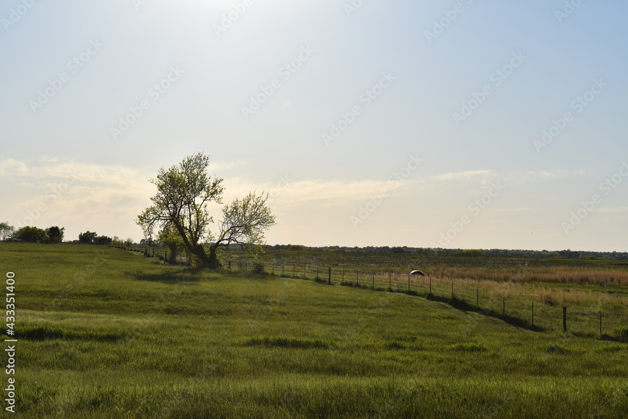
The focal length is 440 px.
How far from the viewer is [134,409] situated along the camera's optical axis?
273 inches

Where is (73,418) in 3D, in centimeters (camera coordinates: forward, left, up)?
(651, 356, -310)

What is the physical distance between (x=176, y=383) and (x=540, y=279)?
5486 centimetres

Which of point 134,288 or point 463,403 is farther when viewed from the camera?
point 134,288

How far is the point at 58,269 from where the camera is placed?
41.2m

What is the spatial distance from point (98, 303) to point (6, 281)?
11197 millimetres

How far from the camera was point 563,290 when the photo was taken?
39.8m

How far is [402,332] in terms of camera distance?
19.3 m

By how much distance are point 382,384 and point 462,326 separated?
15.9m

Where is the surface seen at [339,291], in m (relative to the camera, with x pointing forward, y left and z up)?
(33.65, -1.97, -6.32)

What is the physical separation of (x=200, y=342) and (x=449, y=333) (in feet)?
36.6

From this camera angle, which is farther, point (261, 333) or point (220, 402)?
point (261, 333)

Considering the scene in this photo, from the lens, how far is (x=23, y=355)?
1116 centimetres

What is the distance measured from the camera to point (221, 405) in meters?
7.03

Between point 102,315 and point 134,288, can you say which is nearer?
point 102,315

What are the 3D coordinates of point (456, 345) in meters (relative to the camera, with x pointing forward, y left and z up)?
(16.41, -5.31, -5.08)

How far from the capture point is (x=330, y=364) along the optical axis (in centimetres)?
1185

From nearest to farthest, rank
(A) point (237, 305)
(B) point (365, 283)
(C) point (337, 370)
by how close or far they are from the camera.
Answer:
(C) point (337, 370)
(A) point (237, 305)
(B) point (365, 283)

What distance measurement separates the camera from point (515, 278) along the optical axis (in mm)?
52862

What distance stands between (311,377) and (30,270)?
129 ft

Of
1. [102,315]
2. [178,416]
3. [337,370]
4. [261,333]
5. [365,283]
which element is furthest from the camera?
[365,283]

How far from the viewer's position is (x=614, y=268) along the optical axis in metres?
77.0

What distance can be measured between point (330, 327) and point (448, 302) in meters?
15.2
